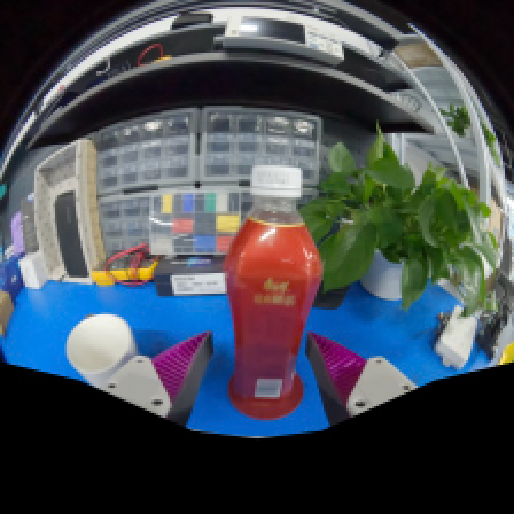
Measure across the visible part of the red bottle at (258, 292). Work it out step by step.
True size ≈ 5.3 cm
Endpoints: (228, 292), (315, 292)
Size in pixels = 315 − 228 = 87 px
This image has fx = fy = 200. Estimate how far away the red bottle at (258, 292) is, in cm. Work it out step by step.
Distance = focal length × true size / size in pixels = 200 × 5.3 / 87 = 12.2 cm
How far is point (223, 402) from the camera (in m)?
0.174
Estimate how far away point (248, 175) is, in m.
0.422
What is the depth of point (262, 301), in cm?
11.6
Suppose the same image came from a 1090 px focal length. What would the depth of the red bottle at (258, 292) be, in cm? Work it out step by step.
Distance = focal length × true size / size in pixels = 1090 × 5.3 / 87 = 66.4 cm
